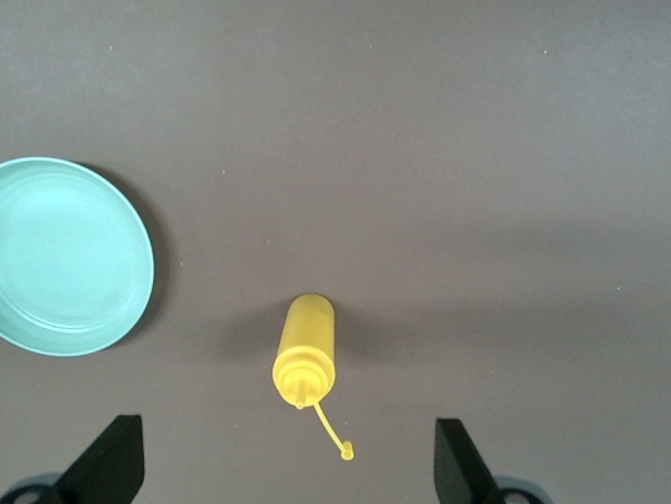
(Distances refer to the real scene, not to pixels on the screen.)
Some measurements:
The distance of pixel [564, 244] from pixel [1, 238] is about 0.56 m.
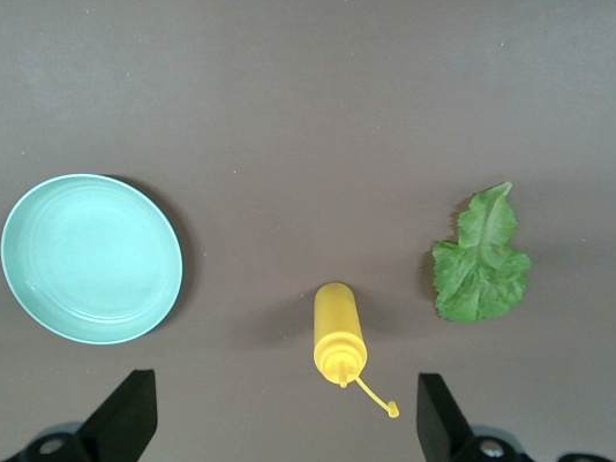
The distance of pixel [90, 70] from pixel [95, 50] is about 0.02 m.
